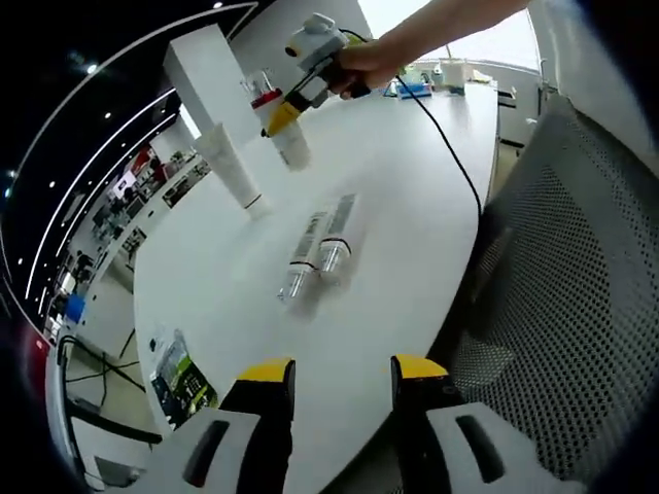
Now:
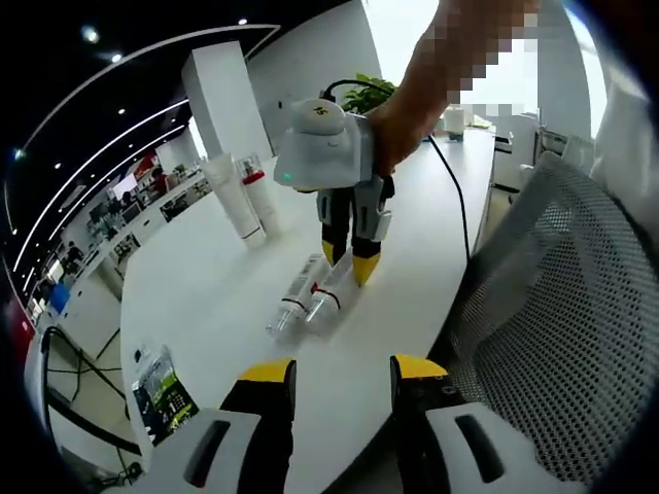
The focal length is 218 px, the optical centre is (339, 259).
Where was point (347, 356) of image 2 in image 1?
[362, 317]
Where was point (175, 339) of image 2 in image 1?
[187, 321]
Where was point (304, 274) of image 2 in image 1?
[309, 233]
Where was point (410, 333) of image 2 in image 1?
[427, 289]
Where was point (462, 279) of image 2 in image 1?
[477, 235]
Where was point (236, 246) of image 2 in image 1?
[239, 218]
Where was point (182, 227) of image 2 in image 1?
[186, 210]
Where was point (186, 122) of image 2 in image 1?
[177, 110]
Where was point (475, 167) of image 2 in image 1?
[479, 121]
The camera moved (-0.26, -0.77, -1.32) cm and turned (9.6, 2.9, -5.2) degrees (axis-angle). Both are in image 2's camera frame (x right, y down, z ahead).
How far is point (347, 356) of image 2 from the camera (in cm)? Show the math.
In image 1: (362, 317)
Lens distortion: too large to triangulate
Depth ≈ 19.1 cm
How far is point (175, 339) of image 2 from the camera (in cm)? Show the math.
In image 1: (187, 321)
Lens distortion: too large to triangulate
Depth ≈ 24.6 cm
